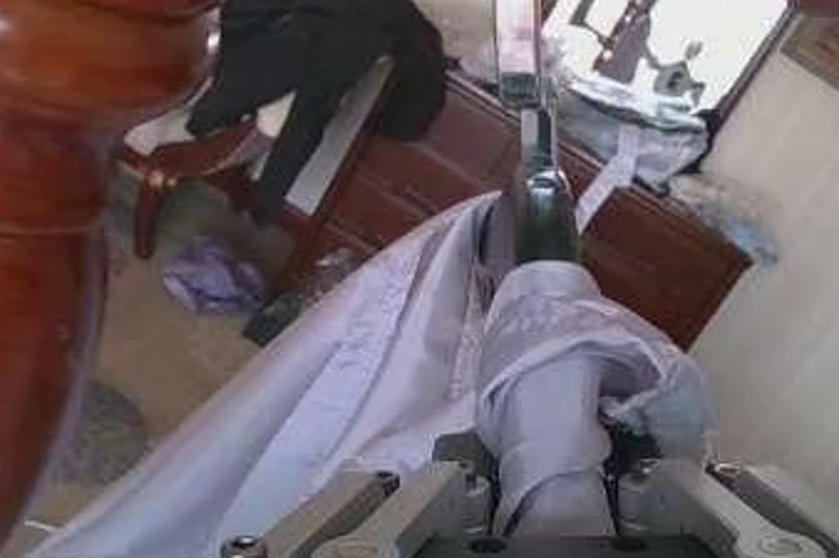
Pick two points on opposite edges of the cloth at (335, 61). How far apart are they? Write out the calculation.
Actual size ~ 69.2 cm
Opposite edges: (198, 135), (421, 15)
Size in pixels = sqrt((421 - 198)**2 + (135 - 15)**2) = 253 px
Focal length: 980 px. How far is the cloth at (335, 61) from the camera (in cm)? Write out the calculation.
Distance = focal length * actual size / size in pixels = 980 * 69.2 / 253 = 268.0 cm
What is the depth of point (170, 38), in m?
0.191
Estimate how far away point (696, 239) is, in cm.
280.8
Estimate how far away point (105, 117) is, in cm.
19.1
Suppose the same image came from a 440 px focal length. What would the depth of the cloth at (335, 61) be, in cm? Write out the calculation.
Distance = focal length * actual size / size in pixels = 440 * 69.2 / 253 = 120.3 cm
